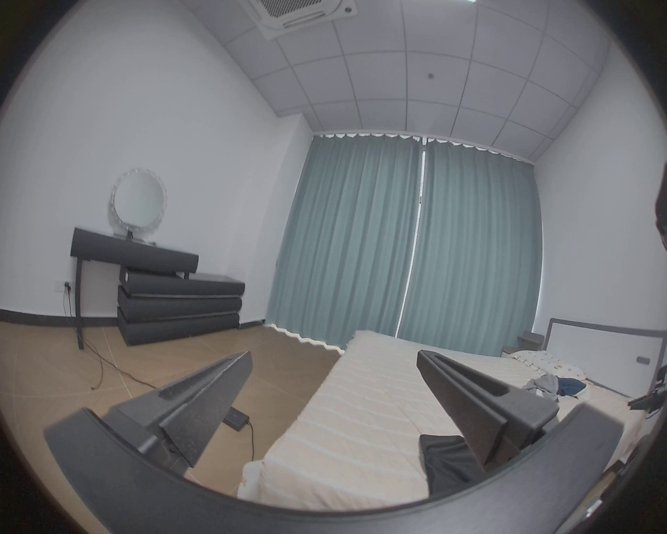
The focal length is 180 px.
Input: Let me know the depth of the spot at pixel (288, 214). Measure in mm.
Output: 2360 mm.
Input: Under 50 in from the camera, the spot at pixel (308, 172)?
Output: No.
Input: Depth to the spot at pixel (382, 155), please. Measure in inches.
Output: 82.3 in.
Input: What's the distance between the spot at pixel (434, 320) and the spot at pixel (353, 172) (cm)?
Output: 201.3 cm.
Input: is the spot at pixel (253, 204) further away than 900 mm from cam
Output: Yes.
